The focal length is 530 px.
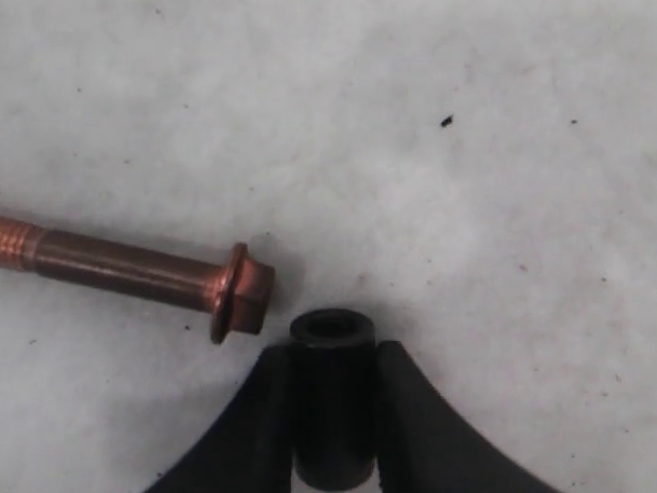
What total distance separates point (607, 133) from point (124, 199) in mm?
97

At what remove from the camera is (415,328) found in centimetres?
11.7

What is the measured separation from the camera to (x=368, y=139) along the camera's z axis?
104 millimetres

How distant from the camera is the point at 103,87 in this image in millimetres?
98

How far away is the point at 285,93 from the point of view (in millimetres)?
100

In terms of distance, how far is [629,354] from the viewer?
12.2cm

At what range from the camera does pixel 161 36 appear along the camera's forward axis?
3.76 inches

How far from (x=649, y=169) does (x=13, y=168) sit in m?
0.127

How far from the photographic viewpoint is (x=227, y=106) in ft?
0.328

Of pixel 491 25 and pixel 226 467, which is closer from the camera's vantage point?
pixel 226 467

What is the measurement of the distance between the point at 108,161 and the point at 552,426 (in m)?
0.115

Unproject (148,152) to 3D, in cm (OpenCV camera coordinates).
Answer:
(-3.5, -1.8, 10.2)

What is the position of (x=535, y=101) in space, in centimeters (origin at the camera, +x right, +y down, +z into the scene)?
(4.1, -2.9, 10.4)

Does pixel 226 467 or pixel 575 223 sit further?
pixel 575 223

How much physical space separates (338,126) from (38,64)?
5.6 centimetres

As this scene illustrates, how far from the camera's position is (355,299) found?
114mm

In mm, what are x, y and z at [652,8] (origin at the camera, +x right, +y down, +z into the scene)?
(62, -46, 100)

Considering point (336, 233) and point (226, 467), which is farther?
point (336, 233)

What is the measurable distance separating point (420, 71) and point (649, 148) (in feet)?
0.166

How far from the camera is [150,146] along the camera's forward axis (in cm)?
10.2
